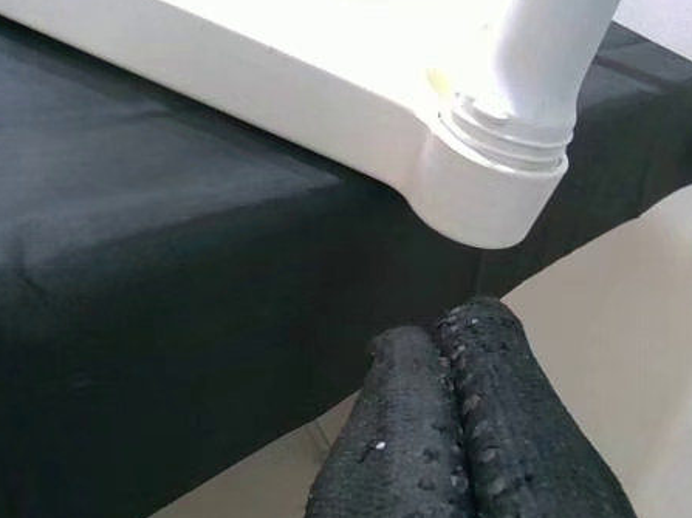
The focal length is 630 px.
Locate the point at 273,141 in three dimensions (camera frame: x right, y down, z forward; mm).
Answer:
(-33, -53, 294)

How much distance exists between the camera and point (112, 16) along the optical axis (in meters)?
0.302

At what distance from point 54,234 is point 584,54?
0.194 meters

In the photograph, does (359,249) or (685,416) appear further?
(685,416)

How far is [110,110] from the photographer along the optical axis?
0.285m

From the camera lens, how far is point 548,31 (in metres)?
0.225

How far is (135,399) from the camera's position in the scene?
234 mm

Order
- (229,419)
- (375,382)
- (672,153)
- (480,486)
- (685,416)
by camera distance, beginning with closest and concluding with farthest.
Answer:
1. (480,486)
2. (375,382)
3. (229,419)
4. (672,153)
5. (685,416)

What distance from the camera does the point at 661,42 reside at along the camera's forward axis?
0.651m

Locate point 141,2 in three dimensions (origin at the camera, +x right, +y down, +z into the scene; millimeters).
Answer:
(-91, -115, 297)

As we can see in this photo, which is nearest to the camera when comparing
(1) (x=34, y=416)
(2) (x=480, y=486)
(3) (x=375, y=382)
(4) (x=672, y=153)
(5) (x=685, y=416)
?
(2) (x=480, y=486)

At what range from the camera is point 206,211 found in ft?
0.799

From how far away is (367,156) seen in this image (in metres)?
0.279

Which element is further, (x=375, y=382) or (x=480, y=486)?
(x=375, y=382)

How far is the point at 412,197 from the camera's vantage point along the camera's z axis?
276 mm

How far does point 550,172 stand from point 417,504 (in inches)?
8.61

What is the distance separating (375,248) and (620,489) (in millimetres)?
232

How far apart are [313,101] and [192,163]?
0.059 metres

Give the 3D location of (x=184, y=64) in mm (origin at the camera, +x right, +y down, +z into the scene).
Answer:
(-73, -88, 299)

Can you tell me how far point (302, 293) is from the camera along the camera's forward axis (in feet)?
0.894

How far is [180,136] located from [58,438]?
0.432 ft

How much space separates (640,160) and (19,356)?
45.8 centimetres

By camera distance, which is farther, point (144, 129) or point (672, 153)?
point (672, 153)
